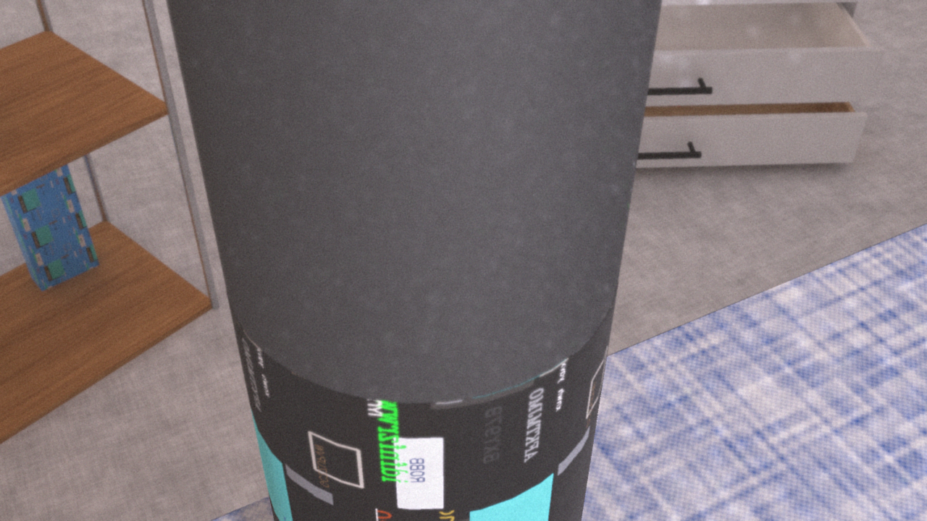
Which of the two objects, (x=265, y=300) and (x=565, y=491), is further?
(x=565, y=491)

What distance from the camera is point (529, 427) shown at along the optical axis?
0.674ft

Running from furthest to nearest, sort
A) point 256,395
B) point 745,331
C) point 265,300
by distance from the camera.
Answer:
point 745,331
point 256,395
point 265,300

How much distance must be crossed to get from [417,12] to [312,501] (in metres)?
0.13

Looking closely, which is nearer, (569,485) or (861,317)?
(569,485)

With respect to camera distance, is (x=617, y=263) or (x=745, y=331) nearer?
(x=617, y=263)

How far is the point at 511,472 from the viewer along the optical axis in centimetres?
21.3

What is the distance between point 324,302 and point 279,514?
9.6cm

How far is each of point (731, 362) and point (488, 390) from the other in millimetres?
242

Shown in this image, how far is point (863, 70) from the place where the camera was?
1483mm

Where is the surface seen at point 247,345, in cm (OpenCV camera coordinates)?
(-4.5, 1.8, 20.7)

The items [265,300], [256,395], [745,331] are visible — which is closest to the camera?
[265,300]

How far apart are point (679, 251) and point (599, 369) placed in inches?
49.61

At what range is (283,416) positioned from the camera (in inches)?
8.26

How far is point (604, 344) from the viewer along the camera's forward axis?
21.7 centimetres

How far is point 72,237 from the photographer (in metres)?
1.34

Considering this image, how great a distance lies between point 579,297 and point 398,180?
5.2 cm

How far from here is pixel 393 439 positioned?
7.80 inches

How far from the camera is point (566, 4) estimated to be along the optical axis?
0.470 feet

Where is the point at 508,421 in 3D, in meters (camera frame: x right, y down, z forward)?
(0.009, 0.033, 0.200)

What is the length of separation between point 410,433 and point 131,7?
78.14 inches

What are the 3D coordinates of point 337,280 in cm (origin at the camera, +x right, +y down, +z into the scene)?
(-2.2, 0.3, 17.2)

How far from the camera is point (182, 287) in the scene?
4.483ft
